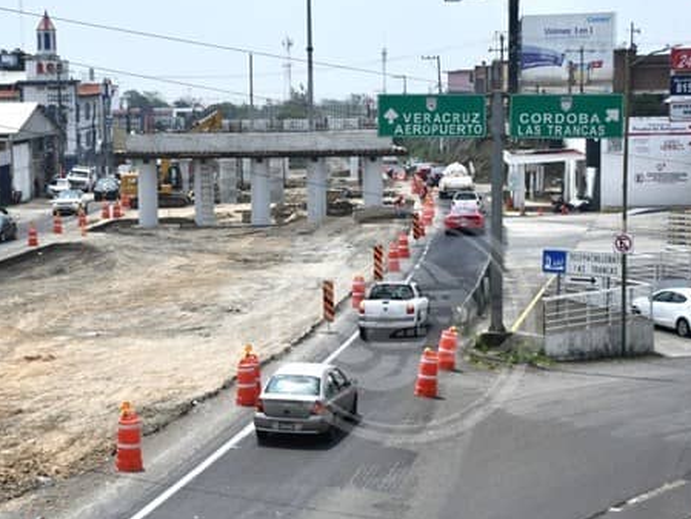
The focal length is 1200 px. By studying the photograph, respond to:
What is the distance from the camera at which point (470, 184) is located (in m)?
78.4

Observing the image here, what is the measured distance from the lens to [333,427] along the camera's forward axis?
814 inches

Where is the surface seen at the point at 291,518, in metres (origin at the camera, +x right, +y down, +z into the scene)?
(-0.72, 3.43, 15.90)

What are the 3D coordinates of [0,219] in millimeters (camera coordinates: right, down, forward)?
(-16712, -1938, 57429)

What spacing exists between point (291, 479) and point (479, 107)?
15.0 meters

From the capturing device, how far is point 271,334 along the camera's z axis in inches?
1326

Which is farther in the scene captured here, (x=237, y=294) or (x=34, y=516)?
(x=237, y=294)

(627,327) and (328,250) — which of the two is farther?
(328,250)

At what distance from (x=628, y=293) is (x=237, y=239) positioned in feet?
93.6

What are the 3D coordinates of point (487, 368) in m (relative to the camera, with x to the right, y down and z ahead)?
(3.29, 2.55, 28.10)

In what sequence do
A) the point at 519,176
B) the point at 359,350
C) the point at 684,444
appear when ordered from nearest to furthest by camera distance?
the point at 684,444
the point at 359,350
the point at 519,176

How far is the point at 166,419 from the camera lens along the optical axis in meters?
22.2

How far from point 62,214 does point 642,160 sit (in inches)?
1377

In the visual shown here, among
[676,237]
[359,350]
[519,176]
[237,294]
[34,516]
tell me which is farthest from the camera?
[519,176]

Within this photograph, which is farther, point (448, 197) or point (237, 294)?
point (448, 197)

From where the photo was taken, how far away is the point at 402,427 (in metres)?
21.6

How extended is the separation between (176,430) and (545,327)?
11657 mm

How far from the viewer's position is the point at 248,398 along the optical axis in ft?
76.6

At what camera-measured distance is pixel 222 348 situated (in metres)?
31.5

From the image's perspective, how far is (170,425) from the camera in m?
21.8

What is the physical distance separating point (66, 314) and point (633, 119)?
39.8 m

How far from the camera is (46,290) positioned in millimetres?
43687

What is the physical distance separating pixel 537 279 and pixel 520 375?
1669 centimetres
